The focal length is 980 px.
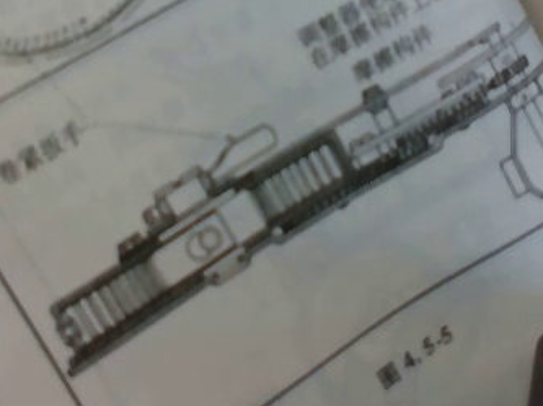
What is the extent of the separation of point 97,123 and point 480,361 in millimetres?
57

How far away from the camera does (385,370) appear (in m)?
0.117

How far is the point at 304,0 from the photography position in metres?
0.103

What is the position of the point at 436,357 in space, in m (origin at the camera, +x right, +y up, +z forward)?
(0.020, -0.018, 0.120)

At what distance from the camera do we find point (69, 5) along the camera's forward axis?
0.313 feet

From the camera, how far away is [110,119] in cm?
9.6

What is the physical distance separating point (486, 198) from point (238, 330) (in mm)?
36

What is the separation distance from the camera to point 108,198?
9.6cm

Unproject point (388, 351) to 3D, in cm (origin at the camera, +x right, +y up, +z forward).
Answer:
(1.4, -1.7, 11.7)

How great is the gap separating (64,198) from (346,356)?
3.9 centimetres

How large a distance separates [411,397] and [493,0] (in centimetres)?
4.7

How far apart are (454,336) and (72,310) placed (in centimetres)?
4.9

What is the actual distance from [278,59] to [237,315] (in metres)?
0.028

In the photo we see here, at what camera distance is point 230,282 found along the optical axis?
0.105m

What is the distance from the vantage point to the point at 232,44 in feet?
0.329

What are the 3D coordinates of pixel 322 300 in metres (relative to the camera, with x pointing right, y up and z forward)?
(0.006, -0.011, 0.111)

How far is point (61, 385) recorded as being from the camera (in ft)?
0.311

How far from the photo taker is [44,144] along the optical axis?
94mm
